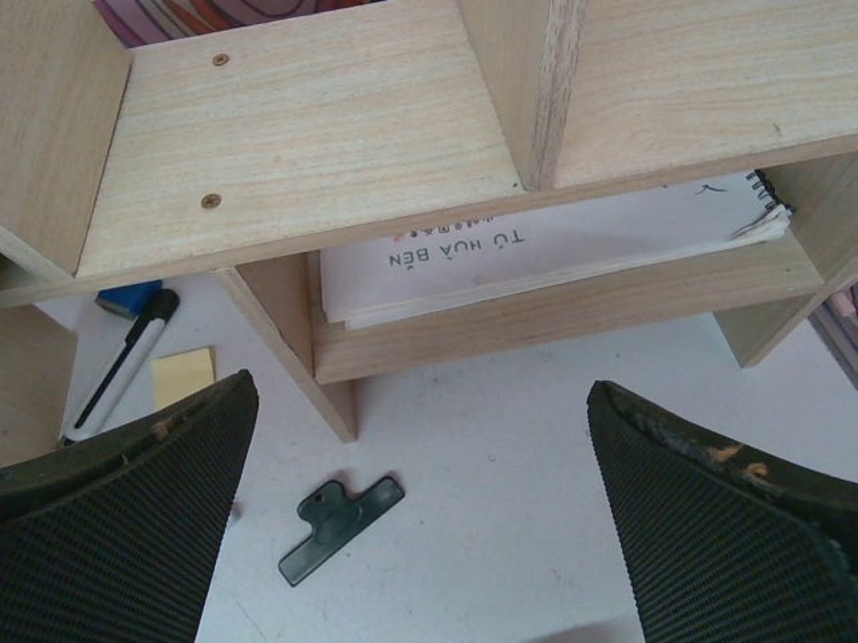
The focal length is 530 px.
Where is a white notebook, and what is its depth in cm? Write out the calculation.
Position in the image: (436, 268)
Edge pixels: (322, 292), (775, 199)
Span in the image = √((775 − 322)² + (292 − 199)²) = 462 px
Physical span ≈ 28.3 cm
Distance from the camera = focal length × physical span ÷ span in the image = 530 × 28.3 ÷ 462 = 32.5 cm
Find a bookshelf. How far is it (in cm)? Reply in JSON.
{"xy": [457, 113], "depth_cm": 22.9}
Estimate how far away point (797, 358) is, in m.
0.42
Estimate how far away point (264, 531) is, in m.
0.39
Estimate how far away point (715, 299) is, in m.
0.32
